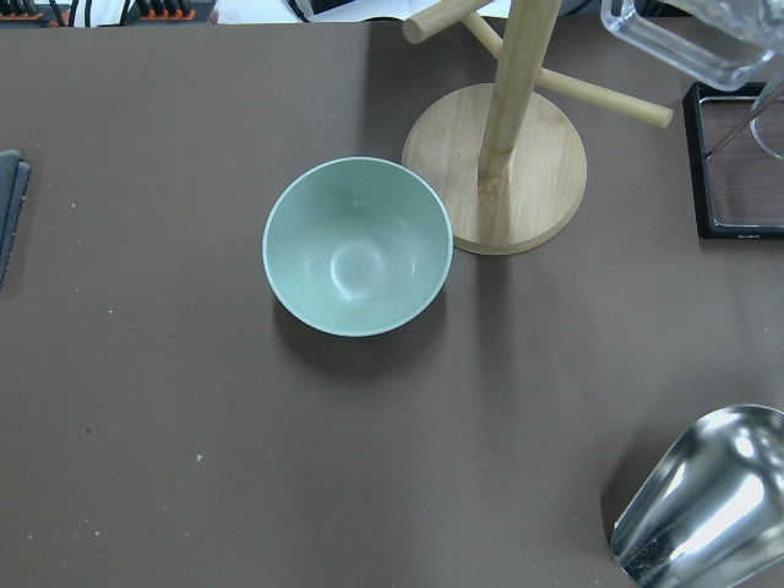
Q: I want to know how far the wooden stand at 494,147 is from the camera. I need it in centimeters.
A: 41.2 centimeters, roughly.
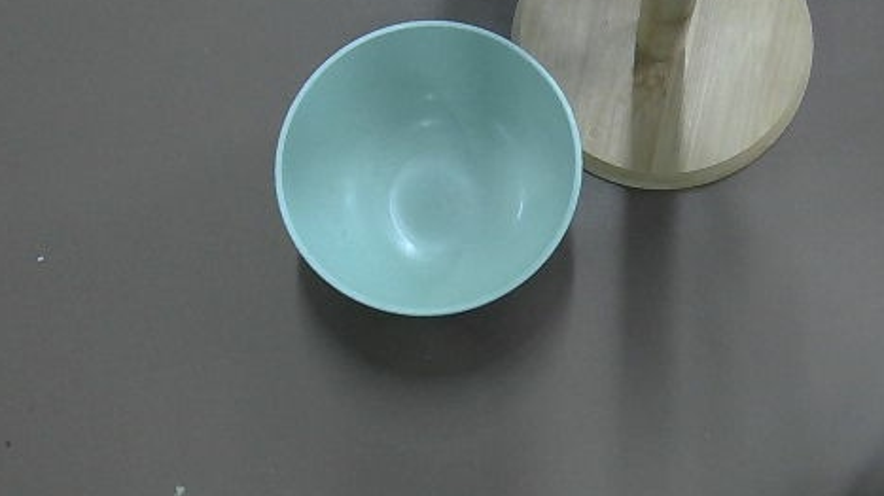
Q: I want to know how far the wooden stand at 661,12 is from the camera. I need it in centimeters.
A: 38.6 centimeters, roughly.
